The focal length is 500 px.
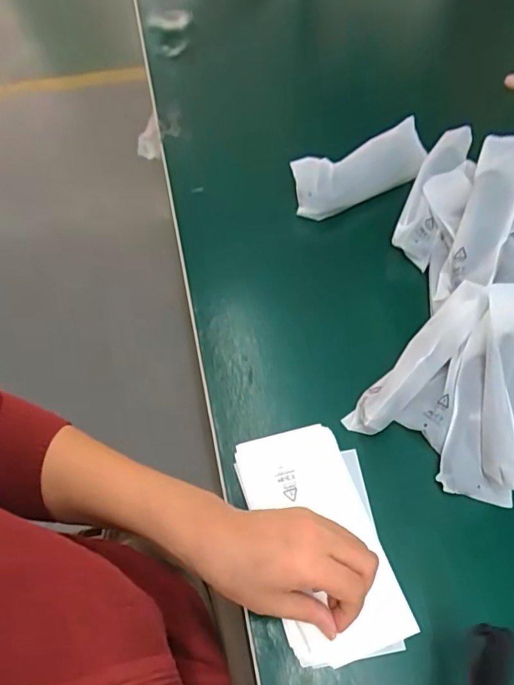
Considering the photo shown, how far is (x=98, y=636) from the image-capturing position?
0.652 ft

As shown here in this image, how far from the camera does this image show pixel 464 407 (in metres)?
0.385

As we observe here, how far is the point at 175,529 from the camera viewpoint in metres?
0.297

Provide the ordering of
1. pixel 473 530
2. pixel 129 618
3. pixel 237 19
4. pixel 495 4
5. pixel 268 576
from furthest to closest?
pixel 495 4, pixel 237 19, pixel 473 530, pixel 268 576, pixel 129 618

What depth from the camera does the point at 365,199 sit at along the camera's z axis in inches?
22.02

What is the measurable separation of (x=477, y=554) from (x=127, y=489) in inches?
11.07

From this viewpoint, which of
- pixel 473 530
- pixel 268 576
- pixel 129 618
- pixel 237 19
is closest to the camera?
pixel 129 618

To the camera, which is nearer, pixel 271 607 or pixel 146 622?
pixel 146 622

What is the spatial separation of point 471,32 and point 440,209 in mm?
748

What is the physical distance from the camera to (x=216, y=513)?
0.313m

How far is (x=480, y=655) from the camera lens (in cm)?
24.4

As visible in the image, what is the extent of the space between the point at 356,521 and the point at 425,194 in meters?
0.315

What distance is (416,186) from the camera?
0.523 m

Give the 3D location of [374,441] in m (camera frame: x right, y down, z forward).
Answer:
(0.099, 0.087, 0.403)

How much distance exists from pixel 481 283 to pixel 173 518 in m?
0.310

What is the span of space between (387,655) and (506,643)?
0.095 meters

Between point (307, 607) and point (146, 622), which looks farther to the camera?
point (307, 607)

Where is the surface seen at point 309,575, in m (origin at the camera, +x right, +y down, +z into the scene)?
(0.032, 0.145, 0.278)

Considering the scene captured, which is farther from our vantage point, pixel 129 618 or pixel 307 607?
pixel 307 607

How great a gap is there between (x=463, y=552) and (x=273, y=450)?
0.597 ft

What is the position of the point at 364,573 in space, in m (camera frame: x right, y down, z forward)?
(0.071, 0.154, 0.296)

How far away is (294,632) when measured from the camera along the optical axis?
0.300 metres

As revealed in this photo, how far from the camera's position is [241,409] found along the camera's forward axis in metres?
0.424
